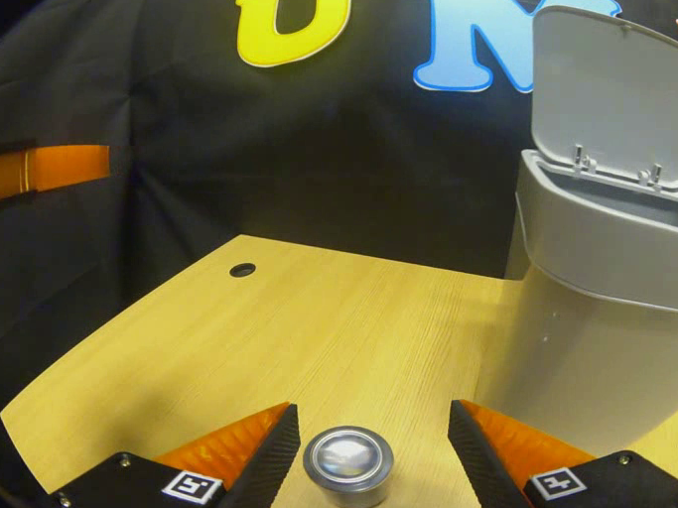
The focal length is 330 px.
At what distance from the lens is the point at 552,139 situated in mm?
228

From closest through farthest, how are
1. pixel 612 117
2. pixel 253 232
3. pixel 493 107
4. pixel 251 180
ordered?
pixel 612 117 → pixel 493 107 → pixel 251 180 → pixel 253 232

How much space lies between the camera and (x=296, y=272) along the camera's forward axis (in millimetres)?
591

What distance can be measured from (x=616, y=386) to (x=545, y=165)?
0.221 metres

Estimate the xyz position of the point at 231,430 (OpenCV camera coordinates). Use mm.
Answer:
(-48, 82, 108)

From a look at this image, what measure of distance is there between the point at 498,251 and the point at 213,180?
0.612 meters

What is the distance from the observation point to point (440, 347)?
1.279 ft

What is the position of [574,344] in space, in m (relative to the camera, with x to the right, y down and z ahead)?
(0.137, 0.059, 0.141)

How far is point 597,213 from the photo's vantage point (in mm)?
106

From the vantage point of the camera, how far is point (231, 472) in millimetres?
77

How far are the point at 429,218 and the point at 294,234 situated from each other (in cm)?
30.0

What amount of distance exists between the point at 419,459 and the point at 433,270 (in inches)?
15.28

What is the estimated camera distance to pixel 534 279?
15.7cm

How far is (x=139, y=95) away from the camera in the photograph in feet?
1.779

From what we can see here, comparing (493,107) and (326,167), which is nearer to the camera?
(493,107)

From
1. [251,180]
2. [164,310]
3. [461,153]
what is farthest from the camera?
[251,180]

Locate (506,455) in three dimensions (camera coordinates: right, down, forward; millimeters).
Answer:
(58, 82, 79)

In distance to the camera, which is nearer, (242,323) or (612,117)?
(612,117)

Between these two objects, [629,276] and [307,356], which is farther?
[307,356]

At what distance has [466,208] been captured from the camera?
1.580ft

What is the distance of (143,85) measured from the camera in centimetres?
53.0

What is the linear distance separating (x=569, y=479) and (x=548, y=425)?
0.623 feet

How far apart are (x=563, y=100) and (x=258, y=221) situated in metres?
0.639
